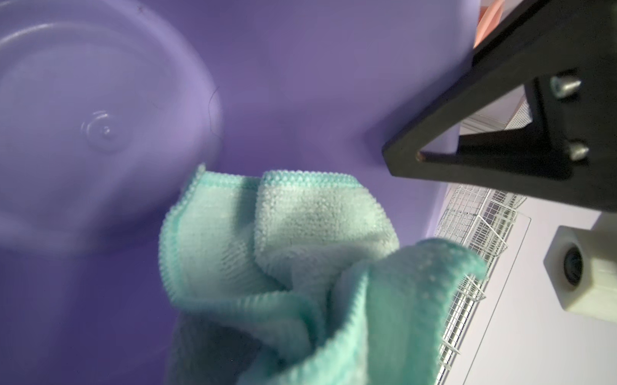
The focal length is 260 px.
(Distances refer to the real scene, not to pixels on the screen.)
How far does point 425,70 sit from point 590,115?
4.8 cm

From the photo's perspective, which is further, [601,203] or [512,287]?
[512,287]

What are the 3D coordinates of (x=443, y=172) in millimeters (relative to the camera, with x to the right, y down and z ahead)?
(54, -8, 102)

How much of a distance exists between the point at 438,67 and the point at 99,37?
6.41 inches

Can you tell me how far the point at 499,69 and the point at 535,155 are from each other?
37mm

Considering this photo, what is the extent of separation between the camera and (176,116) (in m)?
0.154

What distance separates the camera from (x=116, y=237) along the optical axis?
140 millimetres

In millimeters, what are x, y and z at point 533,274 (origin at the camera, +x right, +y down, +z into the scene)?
(513, 174, 599)

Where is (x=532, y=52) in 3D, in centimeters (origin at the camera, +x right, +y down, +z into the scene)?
(6.2, -3.6, 7.0)

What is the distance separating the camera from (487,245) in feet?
2.124

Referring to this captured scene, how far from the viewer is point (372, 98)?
0.107 meters

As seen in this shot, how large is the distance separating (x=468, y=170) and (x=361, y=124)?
46mm

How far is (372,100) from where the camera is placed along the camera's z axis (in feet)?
0.354

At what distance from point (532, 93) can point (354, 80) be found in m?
0.061

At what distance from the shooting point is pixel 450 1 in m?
0.081

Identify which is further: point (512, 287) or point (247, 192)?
point (512, 287)

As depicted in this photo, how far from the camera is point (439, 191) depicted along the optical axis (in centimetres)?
11.9

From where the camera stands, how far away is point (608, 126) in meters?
0.072

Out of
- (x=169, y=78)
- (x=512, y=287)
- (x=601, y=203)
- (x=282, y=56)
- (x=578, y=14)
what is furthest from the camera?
(x=512, y=287)

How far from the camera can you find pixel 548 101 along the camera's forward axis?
8.1cm

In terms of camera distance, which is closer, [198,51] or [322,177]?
[322,177]

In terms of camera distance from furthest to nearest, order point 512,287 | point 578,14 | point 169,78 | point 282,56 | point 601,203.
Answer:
point 512,287 > point 169,78 > point 282,56 > point 601,203 > point 578,14

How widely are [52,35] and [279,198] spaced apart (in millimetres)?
140
